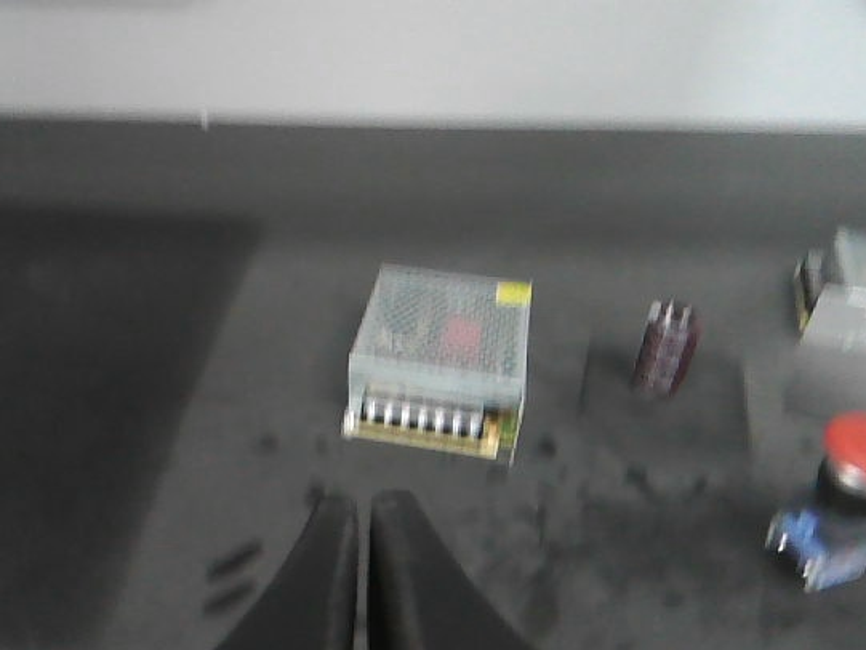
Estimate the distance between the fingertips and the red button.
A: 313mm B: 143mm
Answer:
A
